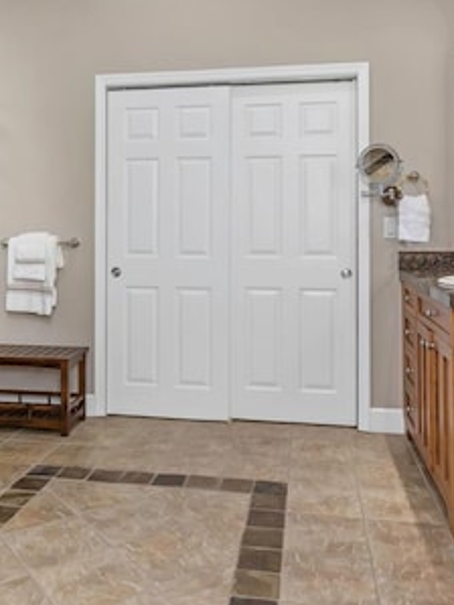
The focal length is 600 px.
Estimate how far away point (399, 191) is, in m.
3.326
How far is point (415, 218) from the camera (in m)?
3.238
